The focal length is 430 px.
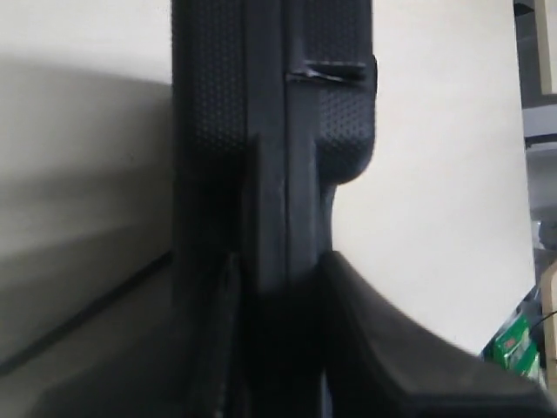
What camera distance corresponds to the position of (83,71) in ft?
0.895

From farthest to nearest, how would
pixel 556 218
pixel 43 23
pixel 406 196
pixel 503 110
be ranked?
pixel 556 218, pixel 503 110, pixel 406 196, pixel 43 23

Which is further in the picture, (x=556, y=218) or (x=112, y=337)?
(x=556, y=218)

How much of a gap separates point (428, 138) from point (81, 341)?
50.5cm

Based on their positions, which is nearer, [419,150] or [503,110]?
[419,150]

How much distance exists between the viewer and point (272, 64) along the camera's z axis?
0.366 ft

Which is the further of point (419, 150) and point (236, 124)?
point (419, 150)

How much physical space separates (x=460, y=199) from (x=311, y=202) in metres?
0.623

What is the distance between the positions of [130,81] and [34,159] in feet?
0.271

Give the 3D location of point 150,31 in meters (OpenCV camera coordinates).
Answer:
(-0.090, -0.112, 0.307)

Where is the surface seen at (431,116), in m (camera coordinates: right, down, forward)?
(0.221, -0.105, 0.616)

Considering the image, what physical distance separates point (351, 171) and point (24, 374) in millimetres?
227

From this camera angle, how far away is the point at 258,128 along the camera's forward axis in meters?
0.110

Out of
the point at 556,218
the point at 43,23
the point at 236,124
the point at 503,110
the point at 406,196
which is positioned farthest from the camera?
the point at 556,218

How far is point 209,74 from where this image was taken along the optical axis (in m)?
0.110

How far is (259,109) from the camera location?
0.362 feet

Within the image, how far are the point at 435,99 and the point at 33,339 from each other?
573mm

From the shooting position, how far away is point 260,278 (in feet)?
0.350

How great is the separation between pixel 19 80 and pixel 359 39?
0.215m

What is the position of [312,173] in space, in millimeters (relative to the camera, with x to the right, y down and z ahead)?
(9, -4, 112)

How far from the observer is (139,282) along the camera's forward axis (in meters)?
0.288

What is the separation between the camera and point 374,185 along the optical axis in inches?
19.84

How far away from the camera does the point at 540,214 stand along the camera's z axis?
8.042ft
